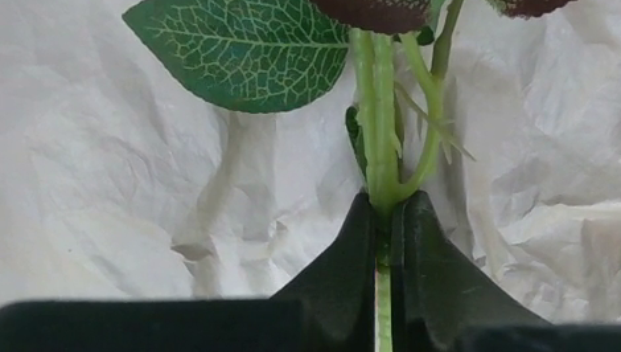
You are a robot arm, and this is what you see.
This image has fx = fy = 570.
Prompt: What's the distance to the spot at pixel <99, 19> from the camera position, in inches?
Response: 5.0 inches

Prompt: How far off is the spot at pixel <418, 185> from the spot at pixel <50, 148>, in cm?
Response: 8.6 centimeters

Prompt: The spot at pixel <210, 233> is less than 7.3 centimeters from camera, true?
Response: nope

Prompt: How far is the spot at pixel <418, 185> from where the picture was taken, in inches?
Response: 5.2 inches

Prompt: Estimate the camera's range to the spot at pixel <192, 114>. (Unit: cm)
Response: 13.6 centimeters

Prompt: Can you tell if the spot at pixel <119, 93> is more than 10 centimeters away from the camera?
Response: yep

